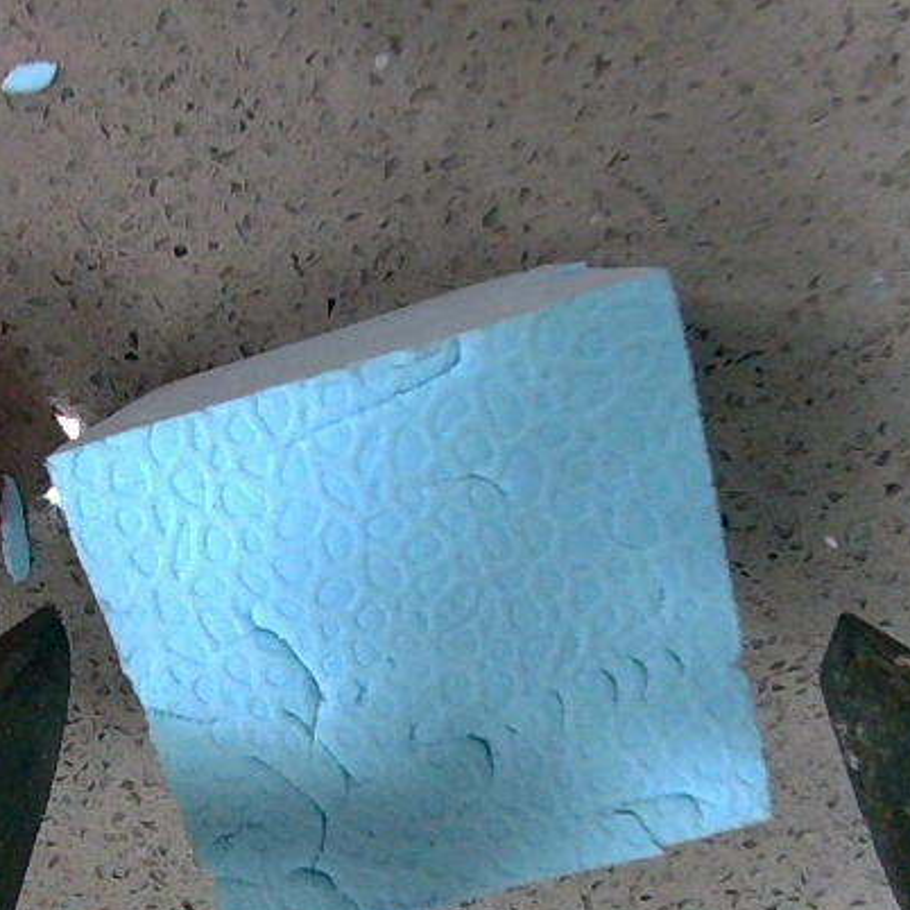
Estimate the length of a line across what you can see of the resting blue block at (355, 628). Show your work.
Physical size: about 5.7 cm
Edges: (137, 689), (718, 528)
Size in the image = sqrt((718 - 137)^2 + (689 - 528)^2) = 603 px
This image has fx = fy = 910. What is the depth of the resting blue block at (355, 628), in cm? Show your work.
Depth = focal length * physical size / size in the image = 910 * 5.7 / 603 = 8.6 cm
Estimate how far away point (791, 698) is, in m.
0.156
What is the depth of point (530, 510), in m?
0.084
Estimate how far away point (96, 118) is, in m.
0.130
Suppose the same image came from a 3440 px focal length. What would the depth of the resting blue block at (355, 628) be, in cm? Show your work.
Depth = focal length * physical size / size in the image = 3440 * 5.7 / 603 = 32.5 cm
